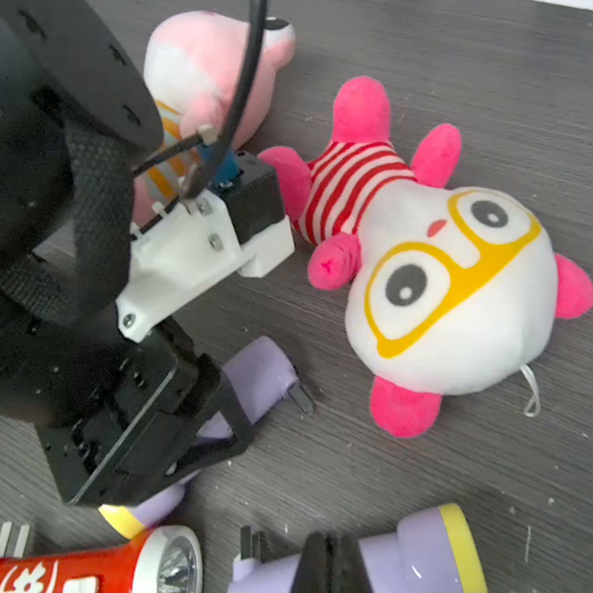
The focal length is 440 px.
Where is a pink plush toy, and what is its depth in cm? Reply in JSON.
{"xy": [464, 288], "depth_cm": 21.2}
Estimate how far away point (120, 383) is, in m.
0.179
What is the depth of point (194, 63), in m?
0.306
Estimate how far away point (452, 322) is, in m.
0.212
